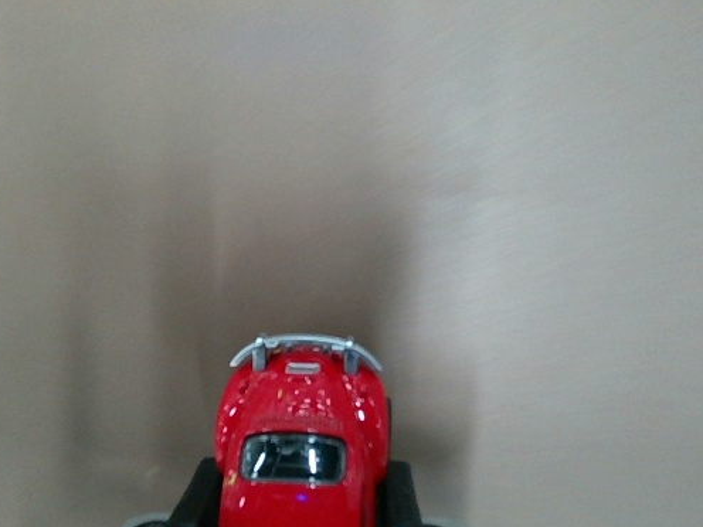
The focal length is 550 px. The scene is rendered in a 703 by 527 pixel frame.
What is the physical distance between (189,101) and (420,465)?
0.407ft

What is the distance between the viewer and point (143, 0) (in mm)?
152

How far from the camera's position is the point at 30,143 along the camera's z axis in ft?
0.509

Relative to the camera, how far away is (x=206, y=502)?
0.424ft

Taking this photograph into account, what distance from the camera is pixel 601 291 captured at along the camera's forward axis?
0.155m

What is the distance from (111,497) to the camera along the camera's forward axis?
6.41 inches

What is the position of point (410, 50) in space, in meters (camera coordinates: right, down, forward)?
(0.016, -0.058, 0.151)

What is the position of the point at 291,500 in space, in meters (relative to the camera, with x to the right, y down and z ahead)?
(-0.013, 0.051, 0.114)

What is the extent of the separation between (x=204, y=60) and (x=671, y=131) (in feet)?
0.423

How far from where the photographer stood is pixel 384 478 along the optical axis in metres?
0.140

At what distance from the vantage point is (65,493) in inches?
6.42

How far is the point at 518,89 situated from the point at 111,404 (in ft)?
0.484

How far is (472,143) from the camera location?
153mm

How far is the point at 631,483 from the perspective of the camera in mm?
160

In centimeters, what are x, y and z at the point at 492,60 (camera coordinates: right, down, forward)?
(3.8, -5.5, 15.1)

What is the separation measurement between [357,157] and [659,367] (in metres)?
0.106

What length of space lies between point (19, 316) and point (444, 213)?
128mm

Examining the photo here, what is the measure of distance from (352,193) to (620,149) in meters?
0.074
